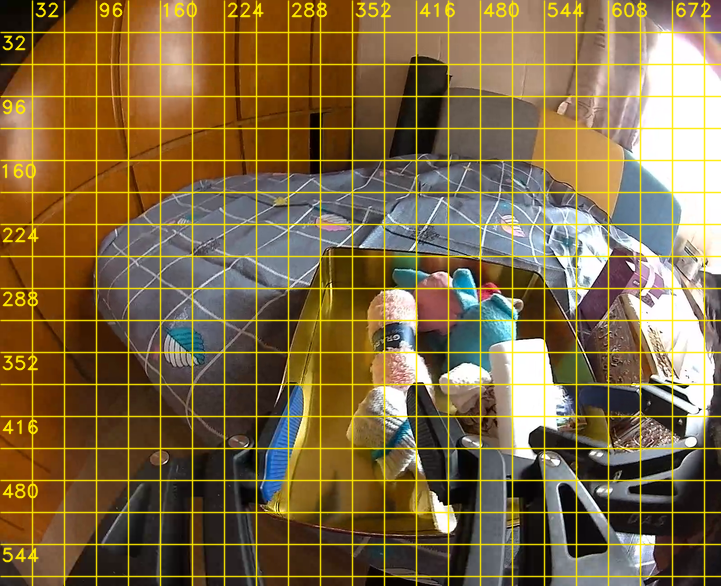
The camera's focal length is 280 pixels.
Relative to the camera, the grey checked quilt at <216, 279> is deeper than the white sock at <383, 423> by 7.1 inches.
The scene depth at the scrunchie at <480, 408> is 7.3 inches.
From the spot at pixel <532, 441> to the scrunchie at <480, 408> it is 2.5 inches.
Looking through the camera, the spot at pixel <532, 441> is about 4.8 inches away.
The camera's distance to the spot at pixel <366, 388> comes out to 9.6 inches.
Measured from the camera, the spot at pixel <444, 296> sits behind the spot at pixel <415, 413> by 6.1 inches.
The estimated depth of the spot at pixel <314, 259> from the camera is 15.3 inches.
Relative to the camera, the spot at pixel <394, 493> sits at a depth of 7.0 inches.
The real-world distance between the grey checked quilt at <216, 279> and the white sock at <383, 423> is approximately 11.7 inches.
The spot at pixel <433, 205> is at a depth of 18.8 inches.
